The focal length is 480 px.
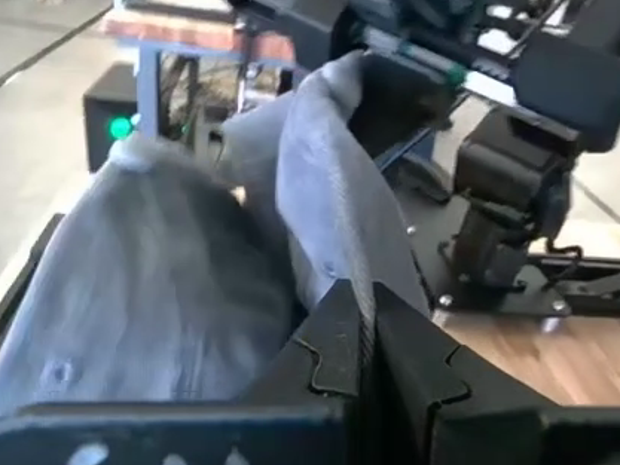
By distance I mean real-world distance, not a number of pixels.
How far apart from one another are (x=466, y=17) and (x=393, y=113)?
0.04 metres

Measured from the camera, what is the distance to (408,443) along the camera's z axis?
0.07m

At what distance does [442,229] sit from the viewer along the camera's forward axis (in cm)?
48.8

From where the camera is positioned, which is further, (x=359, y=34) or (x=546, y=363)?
(x=546, y=363)

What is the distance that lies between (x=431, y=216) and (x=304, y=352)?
1.500 ft

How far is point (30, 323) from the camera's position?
12.3 centimetres

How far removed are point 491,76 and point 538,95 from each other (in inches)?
0.91

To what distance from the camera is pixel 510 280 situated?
0.42m

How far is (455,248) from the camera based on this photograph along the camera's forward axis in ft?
1.44

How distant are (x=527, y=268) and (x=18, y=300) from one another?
0.43m

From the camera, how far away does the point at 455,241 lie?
0.44m

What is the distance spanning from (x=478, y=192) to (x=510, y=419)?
0.37 meters

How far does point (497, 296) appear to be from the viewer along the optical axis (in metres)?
0.41

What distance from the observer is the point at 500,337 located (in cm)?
40.2

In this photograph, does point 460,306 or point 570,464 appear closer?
point 570,464

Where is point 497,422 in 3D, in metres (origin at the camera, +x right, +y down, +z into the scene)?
(0.017, 0.017, 0.043)

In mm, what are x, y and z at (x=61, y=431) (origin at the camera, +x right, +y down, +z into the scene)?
(-18, 14, 35)

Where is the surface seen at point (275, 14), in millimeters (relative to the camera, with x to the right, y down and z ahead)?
(-14, -92, 200)

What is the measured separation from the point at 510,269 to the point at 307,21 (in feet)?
1.02

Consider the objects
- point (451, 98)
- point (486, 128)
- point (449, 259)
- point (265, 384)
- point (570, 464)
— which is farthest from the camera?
point (449, 259)

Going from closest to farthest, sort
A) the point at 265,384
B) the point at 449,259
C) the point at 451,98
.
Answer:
the point at 265,384
the point at 451,98
the point at 449,259

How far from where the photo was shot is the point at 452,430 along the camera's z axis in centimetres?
5.4

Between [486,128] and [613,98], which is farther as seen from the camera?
[486,128]
